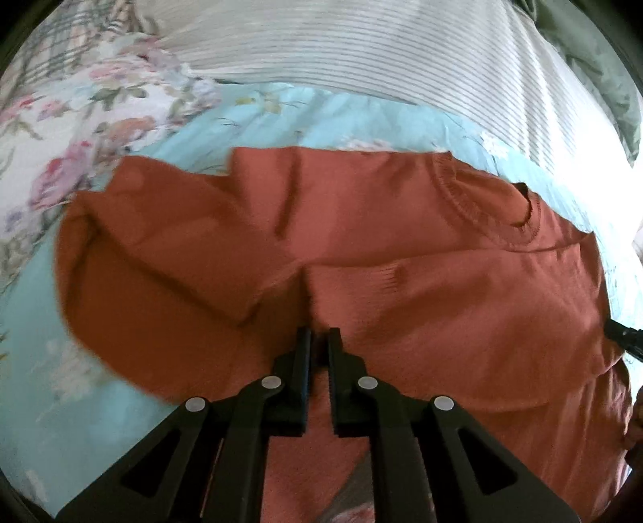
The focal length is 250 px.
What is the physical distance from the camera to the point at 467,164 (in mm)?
227

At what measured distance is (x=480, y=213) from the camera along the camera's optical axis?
186mm

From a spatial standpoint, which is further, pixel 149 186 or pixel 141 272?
pixel 149 186

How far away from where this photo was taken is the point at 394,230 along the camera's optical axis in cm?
16.5

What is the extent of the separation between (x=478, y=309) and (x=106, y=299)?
9.55 inches

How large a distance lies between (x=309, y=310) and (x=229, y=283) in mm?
45

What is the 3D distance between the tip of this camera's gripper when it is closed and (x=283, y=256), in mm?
46

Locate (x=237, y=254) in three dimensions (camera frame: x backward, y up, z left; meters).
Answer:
(-0.134, 0.009, 0.044)

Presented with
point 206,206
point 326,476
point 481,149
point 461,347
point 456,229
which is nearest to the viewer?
point 326,476

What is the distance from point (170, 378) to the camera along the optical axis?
0.110 metres

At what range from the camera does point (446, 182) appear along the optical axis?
0.648 feet

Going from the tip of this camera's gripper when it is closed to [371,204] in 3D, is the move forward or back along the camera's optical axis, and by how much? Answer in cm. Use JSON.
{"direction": "forward", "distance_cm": 4.6}

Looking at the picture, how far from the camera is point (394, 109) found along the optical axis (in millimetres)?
282

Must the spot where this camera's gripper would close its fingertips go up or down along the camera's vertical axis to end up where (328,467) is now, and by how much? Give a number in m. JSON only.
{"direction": "down", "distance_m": 0.058}

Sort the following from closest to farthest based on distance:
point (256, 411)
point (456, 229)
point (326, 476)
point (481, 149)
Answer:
point (256, 411) < point (326, 476) < point (456, 229) < point (481, 149)

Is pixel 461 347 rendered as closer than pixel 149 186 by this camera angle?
Yes

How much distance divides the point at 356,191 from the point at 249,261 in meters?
0.100

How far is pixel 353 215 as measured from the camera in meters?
0.168

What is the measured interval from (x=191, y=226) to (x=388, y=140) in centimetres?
22.7

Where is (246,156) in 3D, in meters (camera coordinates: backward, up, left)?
(-0.169, 0.086, 0.052)

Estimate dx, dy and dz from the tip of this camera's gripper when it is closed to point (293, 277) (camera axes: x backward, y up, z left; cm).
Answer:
(-0.2, 3.1, 1.2)

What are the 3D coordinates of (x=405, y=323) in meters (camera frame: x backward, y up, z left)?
(-0.122, -0.027, -0.046)

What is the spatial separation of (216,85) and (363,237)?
14.49 inches

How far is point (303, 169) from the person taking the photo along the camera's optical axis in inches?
6.92

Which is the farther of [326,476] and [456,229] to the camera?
[456,229]

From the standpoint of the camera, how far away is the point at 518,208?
20.0 cm

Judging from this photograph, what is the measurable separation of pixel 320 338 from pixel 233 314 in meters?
0.049
